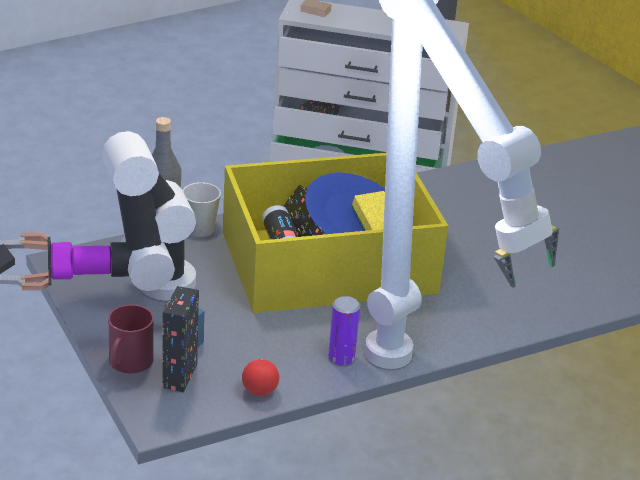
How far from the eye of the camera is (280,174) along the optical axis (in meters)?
3.10

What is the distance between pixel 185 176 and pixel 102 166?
28.9 centimetres

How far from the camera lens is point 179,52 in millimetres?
5705

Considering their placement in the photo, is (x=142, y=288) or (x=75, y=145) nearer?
(x=142, y=288)

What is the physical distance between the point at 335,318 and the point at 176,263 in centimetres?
37.9

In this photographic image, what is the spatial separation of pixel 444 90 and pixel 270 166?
1.55 m

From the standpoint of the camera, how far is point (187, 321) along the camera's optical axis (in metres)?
2.63

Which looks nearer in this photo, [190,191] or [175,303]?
[175,303]

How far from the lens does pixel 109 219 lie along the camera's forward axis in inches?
184.48

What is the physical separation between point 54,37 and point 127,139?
308.0cm

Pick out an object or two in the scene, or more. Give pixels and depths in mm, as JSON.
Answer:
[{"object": "mug", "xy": [131, 338], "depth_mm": 2695}, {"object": "can", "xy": [344, 330], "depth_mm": 2750}]

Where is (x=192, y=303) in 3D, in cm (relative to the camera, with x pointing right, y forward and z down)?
(-23.4, 264.5, 11.6)

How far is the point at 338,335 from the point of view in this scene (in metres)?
2.76

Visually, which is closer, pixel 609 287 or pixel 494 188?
pixel 609 287

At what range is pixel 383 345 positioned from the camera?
2.79m

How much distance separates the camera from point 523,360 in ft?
13.82

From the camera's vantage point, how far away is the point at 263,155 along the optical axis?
508.7 centimetres

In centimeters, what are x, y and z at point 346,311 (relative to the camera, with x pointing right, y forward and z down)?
(5.0, 272.7, 13.5)
